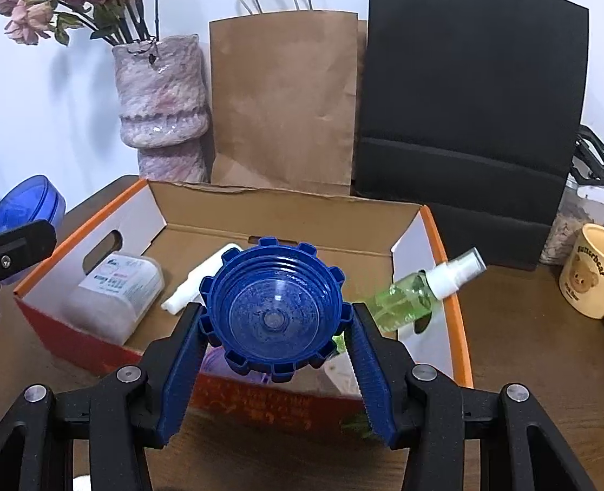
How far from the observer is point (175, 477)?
16.4cm

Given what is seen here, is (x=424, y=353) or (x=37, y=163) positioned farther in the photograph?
(x=37, y=163)

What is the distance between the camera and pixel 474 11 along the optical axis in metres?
0.230

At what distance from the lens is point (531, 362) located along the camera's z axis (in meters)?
0.239

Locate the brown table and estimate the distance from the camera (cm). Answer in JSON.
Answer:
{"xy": [525, 359], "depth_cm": 24.2}

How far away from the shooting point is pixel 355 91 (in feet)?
1.156

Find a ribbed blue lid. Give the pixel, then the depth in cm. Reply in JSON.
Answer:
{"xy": [274, 313], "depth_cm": 11.8}

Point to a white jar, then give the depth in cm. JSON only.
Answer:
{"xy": [119, 283], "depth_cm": 24.8}

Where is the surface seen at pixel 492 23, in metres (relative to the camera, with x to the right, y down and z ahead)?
(0.192, -0.209, 0.230)

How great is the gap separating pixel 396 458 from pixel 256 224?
0.279m

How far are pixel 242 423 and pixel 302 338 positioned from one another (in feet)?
0.444

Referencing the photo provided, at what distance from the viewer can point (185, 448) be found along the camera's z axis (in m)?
0.183

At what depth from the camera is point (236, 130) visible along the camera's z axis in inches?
16.53

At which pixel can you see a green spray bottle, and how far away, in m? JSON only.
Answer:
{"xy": [422, 292], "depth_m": 0.215}

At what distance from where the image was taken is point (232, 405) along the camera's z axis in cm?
18.4

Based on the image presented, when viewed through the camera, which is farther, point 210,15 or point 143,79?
point 210,15

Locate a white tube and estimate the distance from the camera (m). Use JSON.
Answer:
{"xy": [188, 289], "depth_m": 0.278}

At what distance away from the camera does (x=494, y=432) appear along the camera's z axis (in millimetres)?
61

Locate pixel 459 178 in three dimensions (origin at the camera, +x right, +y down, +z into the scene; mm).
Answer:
(170, -69, 324)

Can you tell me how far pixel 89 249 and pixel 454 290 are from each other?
31.3 centimetres

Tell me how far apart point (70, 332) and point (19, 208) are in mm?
92

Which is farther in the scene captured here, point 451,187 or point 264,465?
point 451,187

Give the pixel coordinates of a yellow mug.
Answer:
[601, 273]
